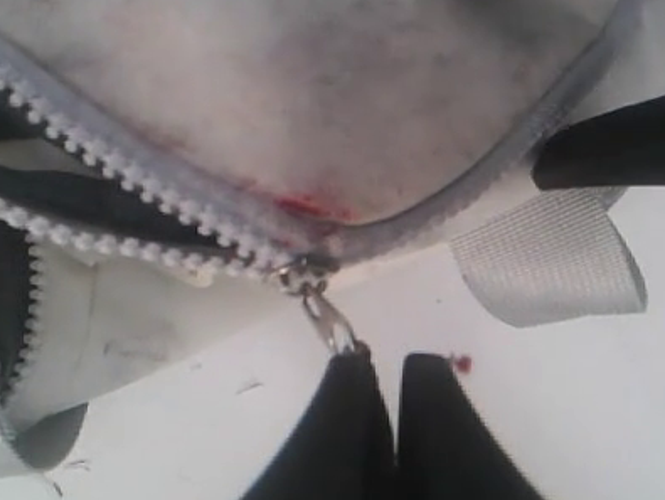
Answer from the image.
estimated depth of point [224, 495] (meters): 0.26
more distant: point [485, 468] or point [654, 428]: point [654, 428]
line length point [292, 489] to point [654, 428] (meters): 0.26
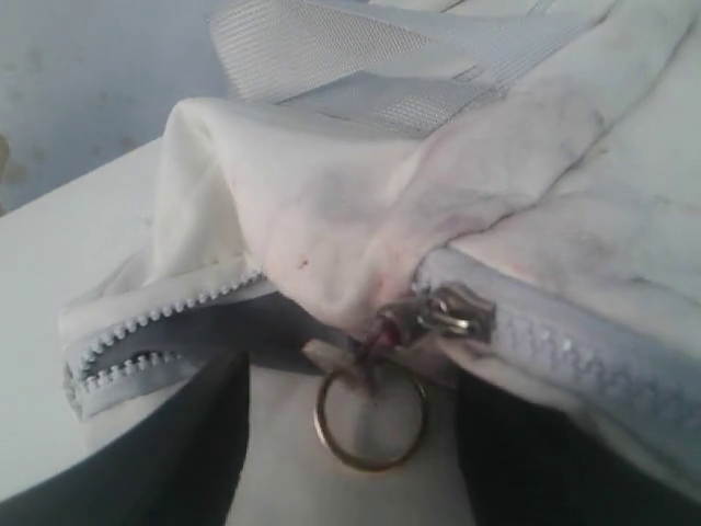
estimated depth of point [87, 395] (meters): 0.14
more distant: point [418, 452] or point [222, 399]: point [418, 452]
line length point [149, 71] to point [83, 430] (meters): 0.20
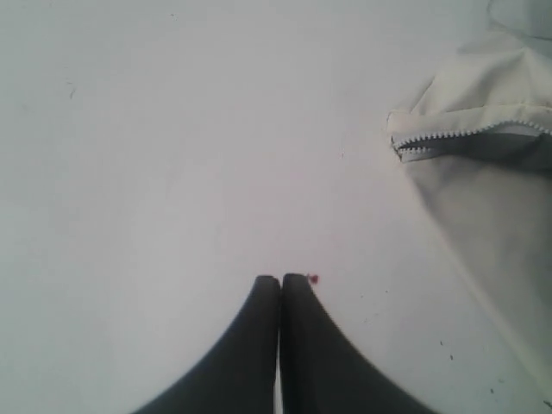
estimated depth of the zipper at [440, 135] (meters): 0.30
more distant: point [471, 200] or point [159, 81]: point [159, 81]
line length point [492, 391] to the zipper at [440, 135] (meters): 0.17
